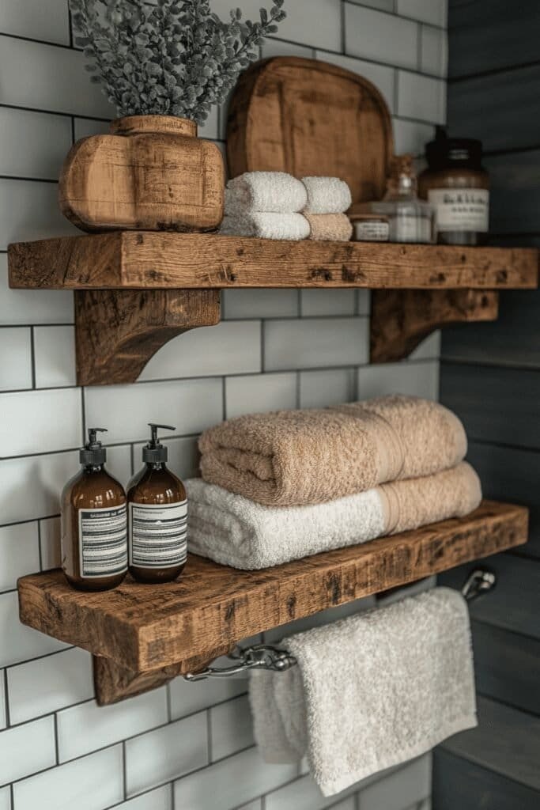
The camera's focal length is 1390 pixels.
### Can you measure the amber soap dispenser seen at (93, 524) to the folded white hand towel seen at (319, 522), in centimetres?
~29.0 centimetres

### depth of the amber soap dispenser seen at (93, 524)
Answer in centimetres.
~158.9 centimetres

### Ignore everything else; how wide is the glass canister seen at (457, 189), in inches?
~3.8 inches

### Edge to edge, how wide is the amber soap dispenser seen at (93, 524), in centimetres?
~7.4 centimetres

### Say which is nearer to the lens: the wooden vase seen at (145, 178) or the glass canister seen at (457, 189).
the wooden vase

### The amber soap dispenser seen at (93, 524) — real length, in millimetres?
~186 millimetres

